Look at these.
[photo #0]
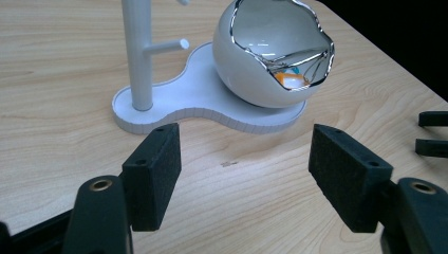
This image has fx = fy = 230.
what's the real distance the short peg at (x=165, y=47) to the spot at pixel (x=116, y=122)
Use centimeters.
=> 10.7 cm.
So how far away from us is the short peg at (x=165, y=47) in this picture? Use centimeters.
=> 16.5 cm.
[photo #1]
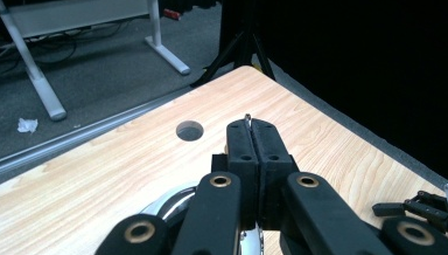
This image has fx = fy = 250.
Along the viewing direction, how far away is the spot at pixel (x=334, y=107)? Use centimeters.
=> 142.5 cm.
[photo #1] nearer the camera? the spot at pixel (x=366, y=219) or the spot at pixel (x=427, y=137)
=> The spot at pixel (x=366, y=219).
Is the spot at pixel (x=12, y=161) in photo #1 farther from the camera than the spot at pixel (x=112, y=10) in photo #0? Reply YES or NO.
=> YES.
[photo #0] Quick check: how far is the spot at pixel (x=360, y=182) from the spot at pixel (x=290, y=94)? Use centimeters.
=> 16.5 cm.
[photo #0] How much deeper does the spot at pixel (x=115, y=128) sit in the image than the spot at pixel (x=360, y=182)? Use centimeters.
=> 16.1 cm.
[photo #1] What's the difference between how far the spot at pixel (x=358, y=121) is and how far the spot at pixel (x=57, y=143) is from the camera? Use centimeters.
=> 19.2 cm.
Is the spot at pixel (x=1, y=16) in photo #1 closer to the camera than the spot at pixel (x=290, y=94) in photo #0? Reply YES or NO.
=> NO.
